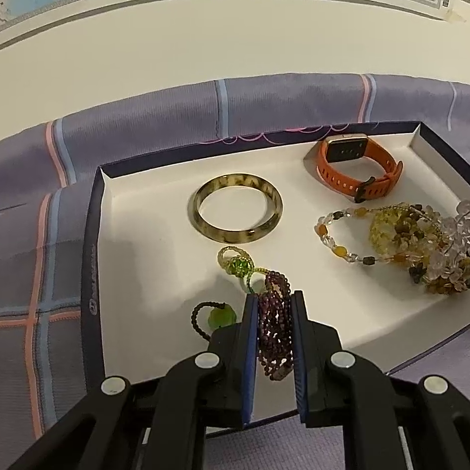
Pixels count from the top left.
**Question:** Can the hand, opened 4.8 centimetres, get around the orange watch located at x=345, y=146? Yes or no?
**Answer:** No.

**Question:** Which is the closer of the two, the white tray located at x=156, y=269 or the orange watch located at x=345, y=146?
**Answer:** The white tray.

